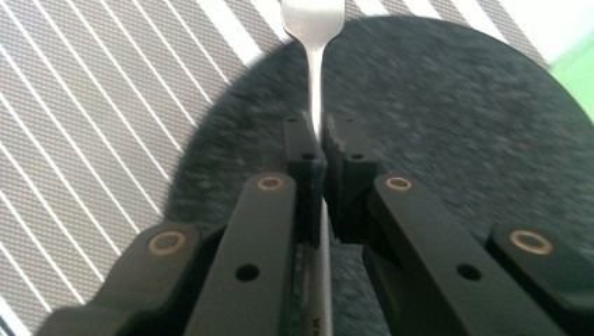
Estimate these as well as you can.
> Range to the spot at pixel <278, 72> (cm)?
Approximately 12.9 cm.
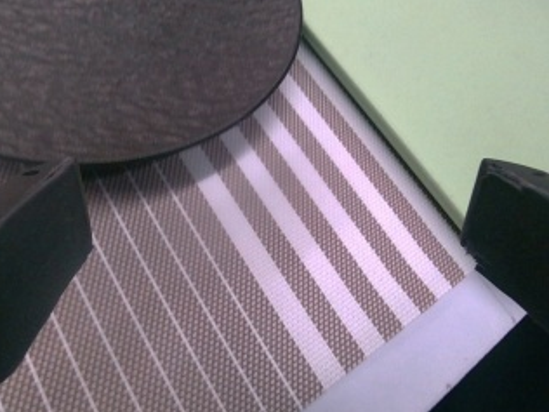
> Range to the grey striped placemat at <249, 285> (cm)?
Approximately 15.7 cm.
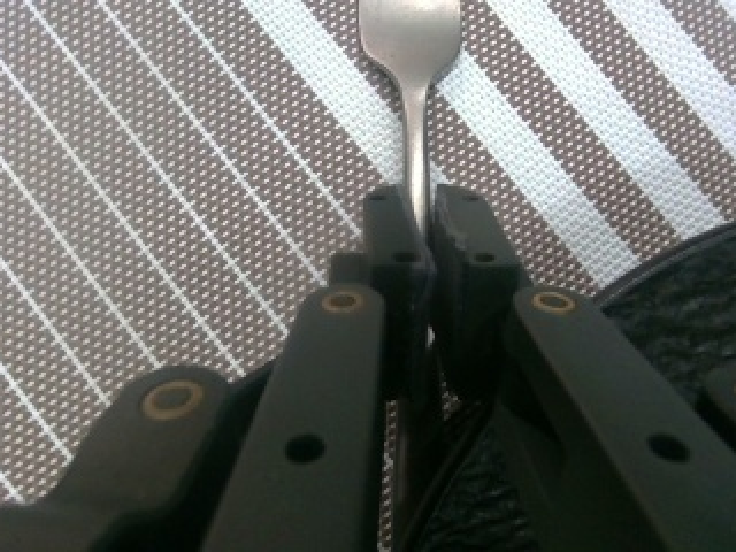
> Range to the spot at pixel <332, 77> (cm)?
Approximately 11.1 cm.
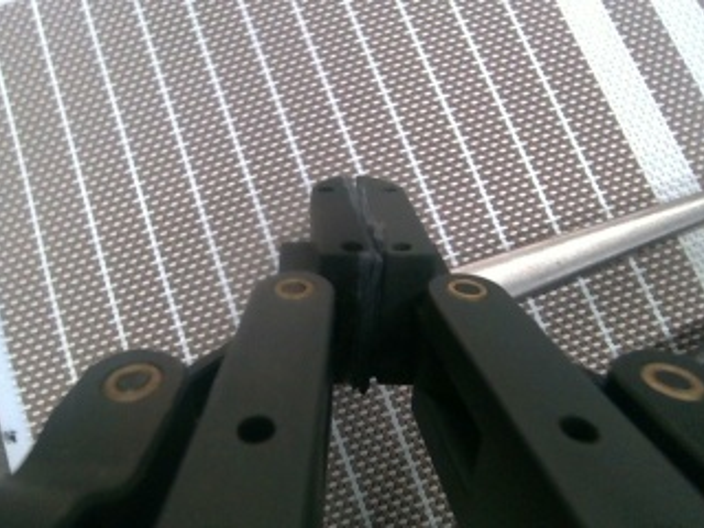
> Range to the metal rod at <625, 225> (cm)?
Approximately 11.1 cm.
